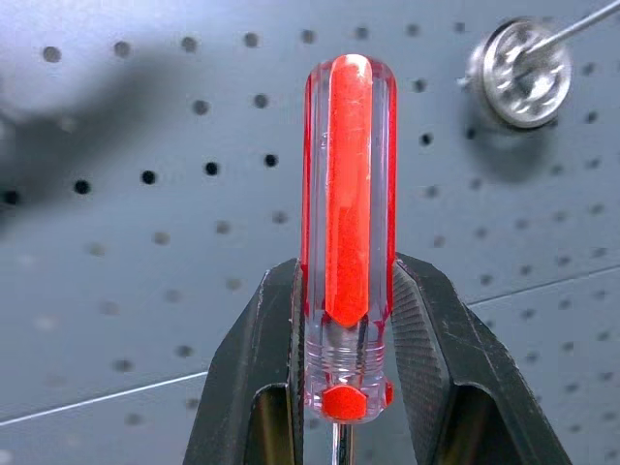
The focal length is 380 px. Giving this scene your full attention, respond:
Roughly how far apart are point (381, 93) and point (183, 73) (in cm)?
11.8

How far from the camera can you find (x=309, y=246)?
94 millimetres

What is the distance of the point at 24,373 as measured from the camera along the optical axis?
0.18m

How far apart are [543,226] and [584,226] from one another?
31 mm

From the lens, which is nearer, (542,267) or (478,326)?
(478,326)

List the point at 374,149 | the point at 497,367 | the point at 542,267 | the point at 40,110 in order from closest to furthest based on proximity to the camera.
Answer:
the point at 497,367 → the point at 374,149 → the point at 40,110 → the point at 542,267

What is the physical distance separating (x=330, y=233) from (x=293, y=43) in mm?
128

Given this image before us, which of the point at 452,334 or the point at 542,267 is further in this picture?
the point at 542,267

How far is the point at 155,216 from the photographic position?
18.1cm

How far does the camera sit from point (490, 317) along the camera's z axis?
0.23 m

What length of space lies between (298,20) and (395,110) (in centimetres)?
11.2

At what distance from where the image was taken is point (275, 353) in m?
0.07

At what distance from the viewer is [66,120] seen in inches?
6.49

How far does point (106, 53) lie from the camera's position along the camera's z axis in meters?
0.16

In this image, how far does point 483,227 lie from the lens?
0.22 metres

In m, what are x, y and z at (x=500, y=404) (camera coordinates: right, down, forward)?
(0.028, 0.025, 0.056)

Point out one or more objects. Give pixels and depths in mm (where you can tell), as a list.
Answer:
- screwdriver (347,194): 89 mm
- metal hook fitting (522,60)

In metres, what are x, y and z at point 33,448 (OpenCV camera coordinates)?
(-0.134, 0.103, 0.183)
